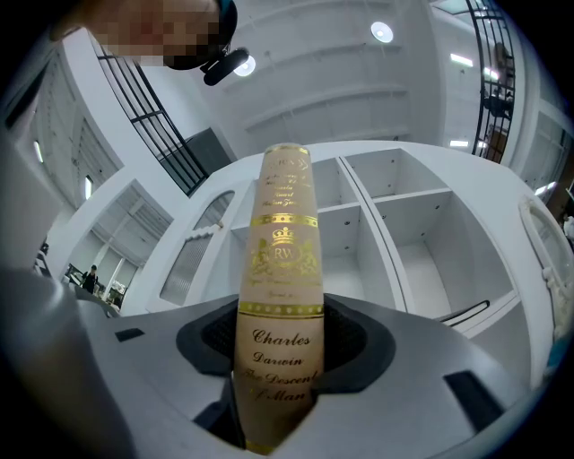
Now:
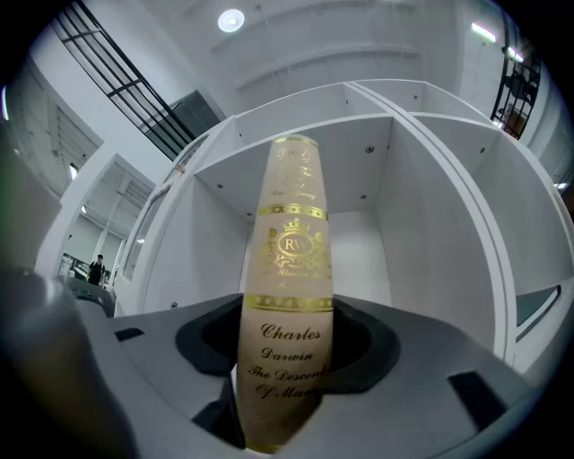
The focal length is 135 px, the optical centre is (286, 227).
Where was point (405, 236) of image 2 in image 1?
[369, 276]
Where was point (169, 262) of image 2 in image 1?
[215, 291]
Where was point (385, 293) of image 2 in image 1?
hidden
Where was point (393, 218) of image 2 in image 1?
[364, 264]
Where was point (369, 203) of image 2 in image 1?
[351, 252]
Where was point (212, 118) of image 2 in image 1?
[222, 156]
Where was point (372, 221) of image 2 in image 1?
[354, 264]
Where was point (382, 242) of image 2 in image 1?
[361, 279]
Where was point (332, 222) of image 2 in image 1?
[325, 265]
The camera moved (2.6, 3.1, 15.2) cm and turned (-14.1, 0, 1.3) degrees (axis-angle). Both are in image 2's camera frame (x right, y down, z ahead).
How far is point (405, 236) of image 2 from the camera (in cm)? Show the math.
Match in image 1: (369, 276)
Lens distortion: too large to triangulate
Estimated depth ≈ 17.4 cm
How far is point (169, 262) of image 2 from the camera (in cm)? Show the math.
Match in image 1: (215, 291)
Lens distortion: too large to triangulate
Estimated depth ≈ 19.1 cm
